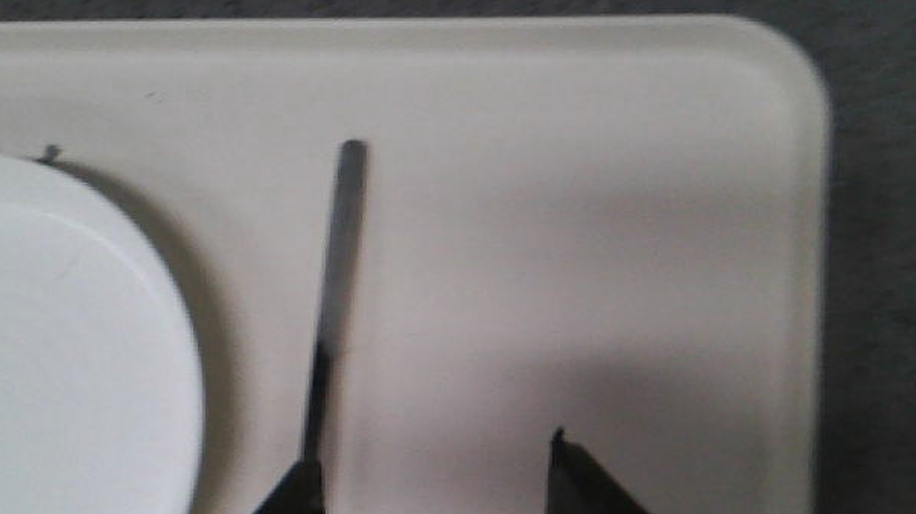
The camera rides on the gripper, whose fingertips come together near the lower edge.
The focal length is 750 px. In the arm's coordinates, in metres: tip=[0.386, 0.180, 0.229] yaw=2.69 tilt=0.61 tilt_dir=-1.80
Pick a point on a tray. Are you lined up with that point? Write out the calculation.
Tray: at (642, 169)
Where the gripper would land if lowered straight down: (500, 495)
Gap right in the picture ≈ 0.049 m
Gap up in the picture ≈ 0.098 m
Picture right, in the arm's axes = (cos(yaw), sin(yaw)) = (cos(2.69), sin(2.69)) = (-0.900, 0.436)
Picture up, in the arm's axes = (-sin(yaw), cos(yaw)) = (-0.436, -0.900)
Move = gap right × picture right + gap up × picture up = 0.049 × (-0.900, 0.436) + 0.098 × (-0.436, -0.900) = (-0.087, -0.067) m
New position = tip + move = (0.386, 0.180) + (-0.087, -0.067) = (0.299, 0.113) m
Distance to move = √((-0.087)² + (-0.067)²) = 0.110 m
Lined up (within 0.02 m)? 0.110 ≥ 0.02, so no
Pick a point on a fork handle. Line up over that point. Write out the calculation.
Fork handle: at (341, 247)
Where the gripper would land if lowered straight down: (500, 495)
Gap right in the picture ≈ -0.047 m
Gap up in the picture ≈ 0.079 m
Picture right, in the arm's axes = (cos(yaw), sin(yaw)) = (cos(2.69), sin(2.69)) = (-0.900, 0.436)
Picture up, in the arm's axes = (-sin(yaw), cos(yaw)) = (-0.436, -0.900)
Move = gap right × picture right + gap up × picture up = -0.047 × (-0.900, 0.436) + 0.079 × (-0.436, -0.900) = (0.008, -0.092) m
New position = tip + move = (0.386, 0.180) + (0.008, -0.092) = (0.394, 0.088) m
Distance to move = √(0.008² + (-0.092)²) = 0.092 m
Already lined up (within 0.02 m)? 0.092 ≥ 0.02, so no
